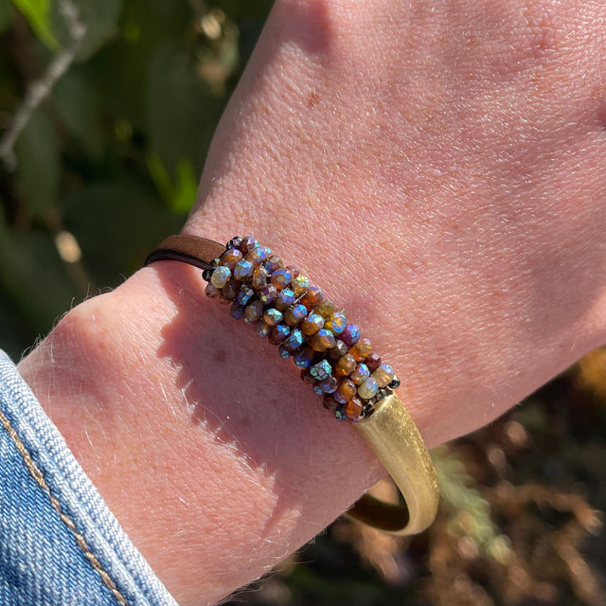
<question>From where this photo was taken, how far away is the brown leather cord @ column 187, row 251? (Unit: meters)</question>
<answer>It's about 0.187 meters away.</answer>
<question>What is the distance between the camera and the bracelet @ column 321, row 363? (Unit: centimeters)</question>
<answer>Looks like 18.0 centimeters.</answer>
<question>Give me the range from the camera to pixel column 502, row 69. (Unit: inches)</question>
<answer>I'd say 7.6 inches.</answer>
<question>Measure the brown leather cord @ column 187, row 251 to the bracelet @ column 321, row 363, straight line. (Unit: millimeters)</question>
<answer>About 33 millimeters, straight-line.</answer>
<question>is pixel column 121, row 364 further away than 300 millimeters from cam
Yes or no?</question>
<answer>No</answer>
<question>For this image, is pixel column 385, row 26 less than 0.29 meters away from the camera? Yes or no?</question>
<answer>Yes</answer>
